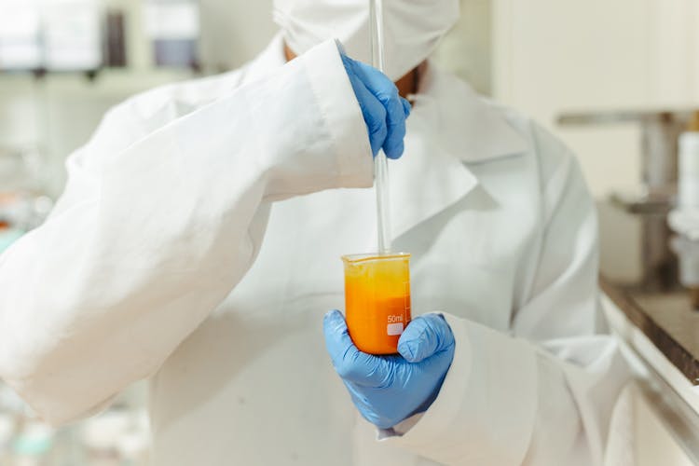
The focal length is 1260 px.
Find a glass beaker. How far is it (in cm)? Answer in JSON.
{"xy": [376, 300], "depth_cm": 87.6}
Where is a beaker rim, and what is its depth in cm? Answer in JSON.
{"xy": [374, 257], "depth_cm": 86.8}
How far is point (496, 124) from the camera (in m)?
1.145
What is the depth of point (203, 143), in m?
0.886
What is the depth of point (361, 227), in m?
1.083
